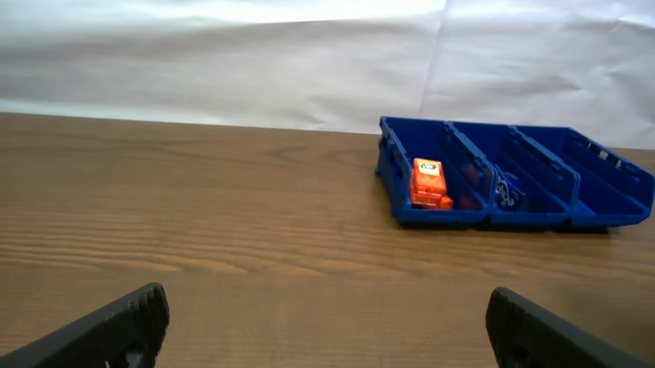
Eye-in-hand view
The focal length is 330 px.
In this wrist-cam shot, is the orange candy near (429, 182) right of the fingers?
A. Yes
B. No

A

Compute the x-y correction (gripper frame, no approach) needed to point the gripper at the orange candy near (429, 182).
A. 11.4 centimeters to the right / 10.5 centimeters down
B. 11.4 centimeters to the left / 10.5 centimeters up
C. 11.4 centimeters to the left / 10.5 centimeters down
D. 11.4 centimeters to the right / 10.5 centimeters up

A

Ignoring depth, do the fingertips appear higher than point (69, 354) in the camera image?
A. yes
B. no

A

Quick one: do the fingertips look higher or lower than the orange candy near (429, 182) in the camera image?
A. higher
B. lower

B

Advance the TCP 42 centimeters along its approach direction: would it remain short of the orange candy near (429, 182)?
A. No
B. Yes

A

